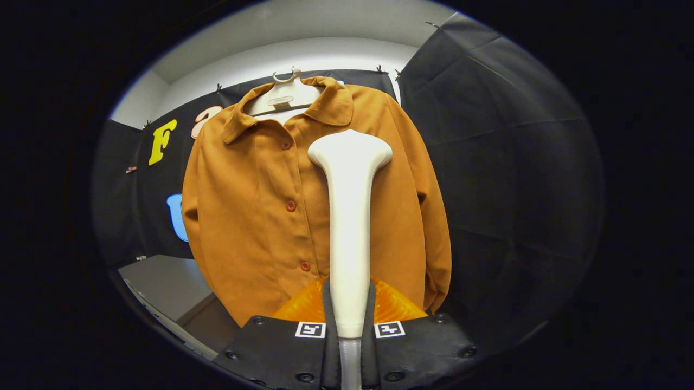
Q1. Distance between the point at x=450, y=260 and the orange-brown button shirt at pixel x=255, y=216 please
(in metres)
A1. The distance is about 0.339 m.

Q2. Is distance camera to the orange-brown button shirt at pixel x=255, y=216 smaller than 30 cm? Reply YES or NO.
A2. YES.

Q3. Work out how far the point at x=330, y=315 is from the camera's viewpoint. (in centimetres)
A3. The camera is 8.0 cm from the point at x=330, y=315.

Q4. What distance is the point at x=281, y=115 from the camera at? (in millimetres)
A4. The depth is 247 mm.

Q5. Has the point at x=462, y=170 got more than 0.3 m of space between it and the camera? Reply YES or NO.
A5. YES.

